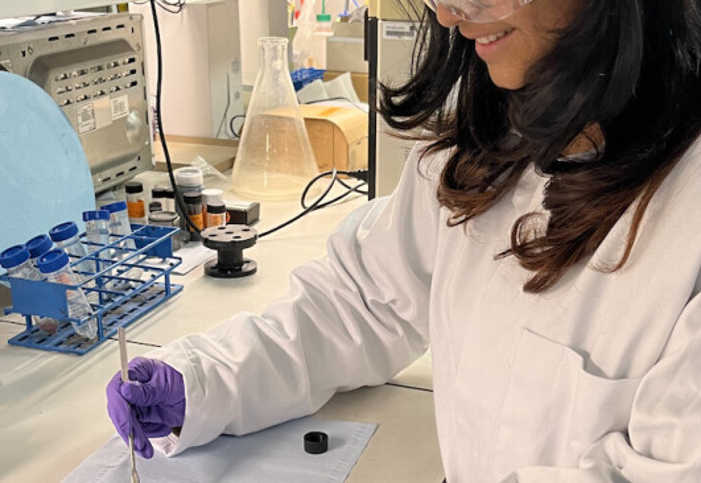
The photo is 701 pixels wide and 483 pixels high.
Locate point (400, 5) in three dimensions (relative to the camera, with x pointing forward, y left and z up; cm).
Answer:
(170, -10, 47)

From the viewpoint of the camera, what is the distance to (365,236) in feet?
3.95

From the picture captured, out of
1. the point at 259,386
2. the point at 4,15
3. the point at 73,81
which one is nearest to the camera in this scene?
the point at 259,386

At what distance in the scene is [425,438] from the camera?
43.2 inches

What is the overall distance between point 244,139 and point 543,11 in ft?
4.36

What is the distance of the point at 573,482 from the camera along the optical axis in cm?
76

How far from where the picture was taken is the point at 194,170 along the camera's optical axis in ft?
6.06

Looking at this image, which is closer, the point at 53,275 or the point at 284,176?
the point at 53,275

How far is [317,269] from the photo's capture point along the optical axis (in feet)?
4.06

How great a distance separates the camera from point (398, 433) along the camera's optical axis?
43.6 inches

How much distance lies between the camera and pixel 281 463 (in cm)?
103

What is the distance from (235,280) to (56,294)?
0.39 m

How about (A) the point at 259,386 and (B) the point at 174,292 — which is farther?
(B) the point at 174,292

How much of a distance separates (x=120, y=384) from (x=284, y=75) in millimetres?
1190

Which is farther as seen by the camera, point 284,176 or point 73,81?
point 284,176

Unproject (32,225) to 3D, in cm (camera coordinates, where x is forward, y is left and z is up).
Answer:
(152, 56, 3)

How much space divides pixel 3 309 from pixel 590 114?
1.06m

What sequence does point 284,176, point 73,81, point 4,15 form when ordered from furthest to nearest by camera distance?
point 284,176 > point 73,81 > point 4,15

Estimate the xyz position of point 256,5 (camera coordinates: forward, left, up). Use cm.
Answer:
(261, 28, 71)

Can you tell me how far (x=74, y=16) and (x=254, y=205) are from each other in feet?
1.82

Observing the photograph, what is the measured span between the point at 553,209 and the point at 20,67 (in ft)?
3.71

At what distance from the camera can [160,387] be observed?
3.46ft

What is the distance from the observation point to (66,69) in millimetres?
1708
